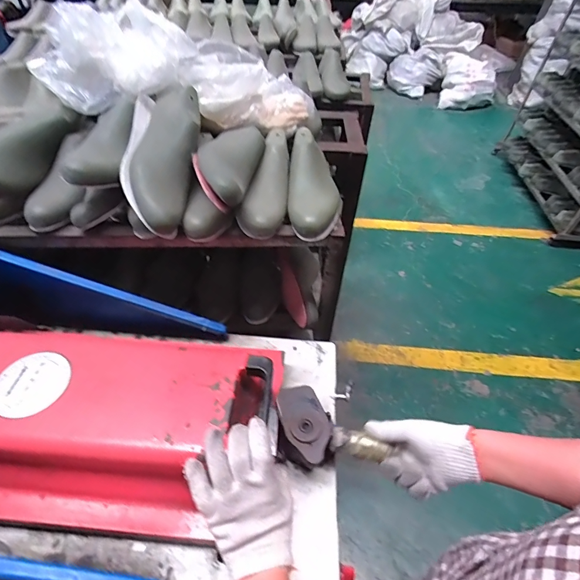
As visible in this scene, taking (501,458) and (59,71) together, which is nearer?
(501,458)

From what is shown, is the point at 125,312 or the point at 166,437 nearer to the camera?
the point at 166,437

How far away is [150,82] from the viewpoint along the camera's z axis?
0.62 meters

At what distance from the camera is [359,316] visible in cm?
187.8

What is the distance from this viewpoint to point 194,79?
68.0 centimetres

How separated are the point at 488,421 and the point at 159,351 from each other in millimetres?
1524

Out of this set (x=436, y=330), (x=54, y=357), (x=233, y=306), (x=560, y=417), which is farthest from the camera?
(x=436, y=330)

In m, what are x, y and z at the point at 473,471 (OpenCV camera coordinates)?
(0.225, 0.223, 0.458)

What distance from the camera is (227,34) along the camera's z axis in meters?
1.39

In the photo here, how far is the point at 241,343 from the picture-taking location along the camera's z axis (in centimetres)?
70.9

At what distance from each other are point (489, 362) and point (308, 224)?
59.75 inches

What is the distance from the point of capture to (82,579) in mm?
408

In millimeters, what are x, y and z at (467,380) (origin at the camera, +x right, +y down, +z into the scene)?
(790, 402, 1659)

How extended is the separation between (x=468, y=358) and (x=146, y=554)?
5.307 ft

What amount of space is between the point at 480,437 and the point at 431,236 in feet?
6.98

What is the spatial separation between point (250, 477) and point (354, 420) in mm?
1222

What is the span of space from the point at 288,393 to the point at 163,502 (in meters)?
0.22

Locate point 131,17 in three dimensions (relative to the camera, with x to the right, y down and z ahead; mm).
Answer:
(-272, -467, 613)

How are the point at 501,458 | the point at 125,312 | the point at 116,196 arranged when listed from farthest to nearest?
the point at 125,312
the point at 116,196
the point at 501,458

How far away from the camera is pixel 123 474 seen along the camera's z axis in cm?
46.4

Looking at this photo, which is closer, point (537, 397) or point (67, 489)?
point (67, 489)

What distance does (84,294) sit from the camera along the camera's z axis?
64.0 cm

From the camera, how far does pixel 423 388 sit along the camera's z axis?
5.300 feet
